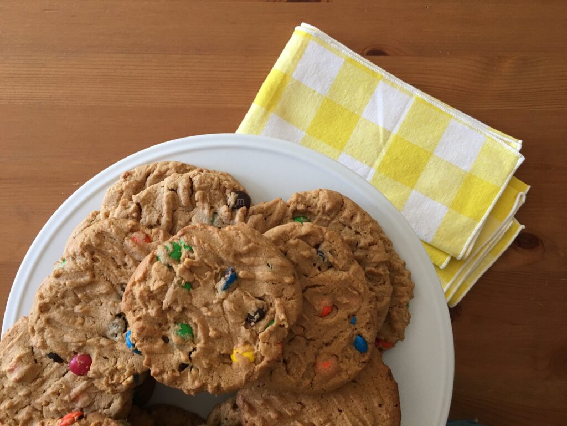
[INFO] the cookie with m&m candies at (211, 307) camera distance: 43.2 cm.
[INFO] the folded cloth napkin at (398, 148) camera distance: 55.4 cm.
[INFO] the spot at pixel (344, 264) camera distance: 45.2 cm.
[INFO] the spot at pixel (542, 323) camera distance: 56.6 cm.
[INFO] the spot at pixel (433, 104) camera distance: 55.9 cm.
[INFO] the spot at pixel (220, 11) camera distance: 58.9 cm.
